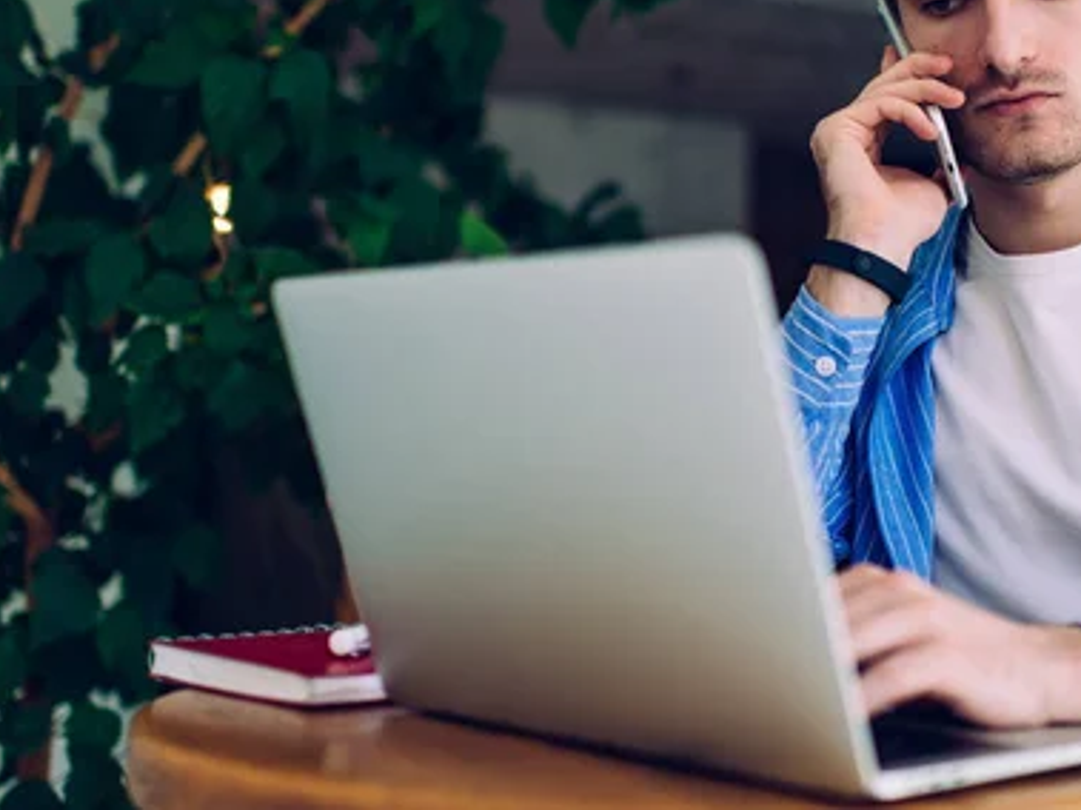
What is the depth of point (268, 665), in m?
1.050
